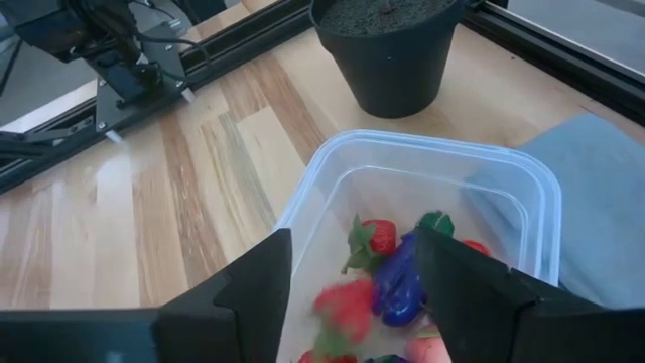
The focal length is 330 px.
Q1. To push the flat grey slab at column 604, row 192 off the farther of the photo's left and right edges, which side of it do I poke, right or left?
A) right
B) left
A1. A)

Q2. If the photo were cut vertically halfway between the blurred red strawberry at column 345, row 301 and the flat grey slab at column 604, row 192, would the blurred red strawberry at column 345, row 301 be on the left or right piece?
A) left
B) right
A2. A)

